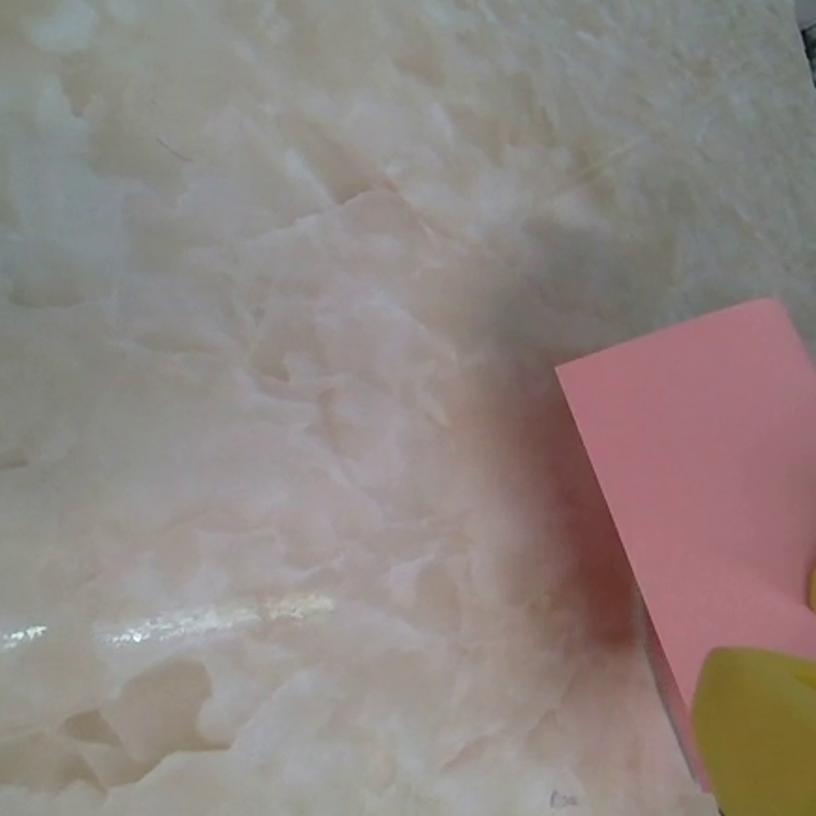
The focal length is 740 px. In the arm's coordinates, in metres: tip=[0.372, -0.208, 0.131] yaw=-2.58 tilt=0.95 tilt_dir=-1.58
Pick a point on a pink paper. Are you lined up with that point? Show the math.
Pink paper: pixel (734, 473)
Going straight down, the gripper lands at: (47, 655)
Gap right in the image ≈ 0.177 m
Gap up in the image ≈ 0.054 m
Image right, in the arm's axes = (cos(yaw), sin(yaw)) = (cos(-2.58), sin(-2.58)) = (-0.846, -0.533)
Image up, in the arm's axes = (-sin(yaw), cos(yaw)) = (0.533, -0.846)
Move = gap right · image right + gap up · image up = 0.177 · (-0.846, -0.533) + 0.054 · (0.533, -0.846) = (-0.121, -0.140) m
Goal = tip + move = (0.372, -0.208) + (-0.121, -0.140) = (0.251, -0.348) m
Length of the move = √((-0.121)² + (-0.140)²) = 0.185 m
Lined up (within 0.02 m)? 0.185 ≥ 0.02, so no
